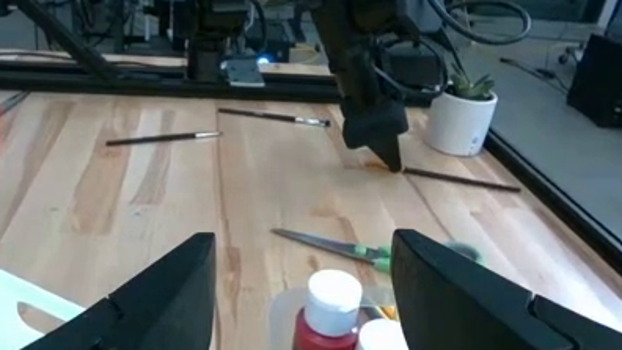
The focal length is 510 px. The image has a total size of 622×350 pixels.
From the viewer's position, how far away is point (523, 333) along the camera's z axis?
0.067 meters

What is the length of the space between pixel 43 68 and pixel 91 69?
0.082 meters

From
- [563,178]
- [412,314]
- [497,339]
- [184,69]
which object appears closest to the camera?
[497,339]

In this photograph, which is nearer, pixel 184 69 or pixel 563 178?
pixel 184 69

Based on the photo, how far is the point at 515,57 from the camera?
462.2cm

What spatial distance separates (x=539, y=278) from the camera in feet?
1.497

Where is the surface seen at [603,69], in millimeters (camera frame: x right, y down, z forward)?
(1833, -663, 3362)

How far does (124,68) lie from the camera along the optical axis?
737 millimetres

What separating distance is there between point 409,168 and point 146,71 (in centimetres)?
40.5

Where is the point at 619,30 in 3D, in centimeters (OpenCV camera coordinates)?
(196.1, -92.3, 341.5)

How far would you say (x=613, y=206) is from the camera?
8.075ft

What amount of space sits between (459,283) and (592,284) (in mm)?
441

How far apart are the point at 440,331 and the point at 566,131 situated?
350.7 cm

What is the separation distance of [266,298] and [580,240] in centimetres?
32.5

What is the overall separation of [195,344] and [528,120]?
3535 millimetres

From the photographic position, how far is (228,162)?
1.854ft

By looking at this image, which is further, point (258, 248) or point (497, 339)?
point (258, 248)

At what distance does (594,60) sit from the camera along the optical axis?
11.256 feet

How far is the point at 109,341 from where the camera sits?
61 millimetres

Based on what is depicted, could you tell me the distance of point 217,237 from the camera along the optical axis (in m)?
0.445

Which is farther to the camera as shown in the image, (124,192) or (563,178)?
(563,178)

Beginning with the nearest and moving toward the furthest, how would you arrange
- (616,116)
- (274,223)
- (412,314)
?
(412,314) < (274,223) < (616,116)

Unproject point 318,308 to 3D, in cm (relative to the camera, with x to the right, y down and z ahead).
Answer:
(0.3, 6.4, 24.5)
